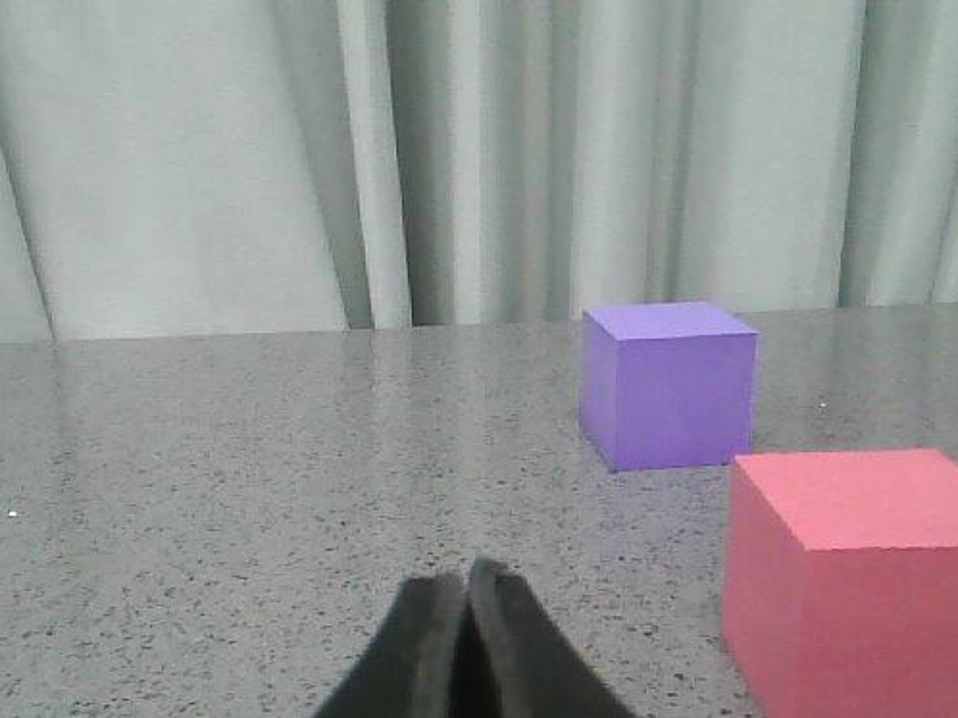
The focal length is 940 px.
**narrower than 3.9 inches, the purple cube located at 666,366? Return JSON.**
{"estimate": true}

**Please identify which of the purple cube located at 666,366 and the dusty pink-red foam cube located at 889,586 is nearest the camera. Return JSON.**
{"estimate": "dusty pink-red foam cube"}

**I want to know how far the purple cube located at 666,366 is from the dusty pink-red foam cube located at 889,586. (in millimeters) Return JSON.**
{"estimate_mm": 185}

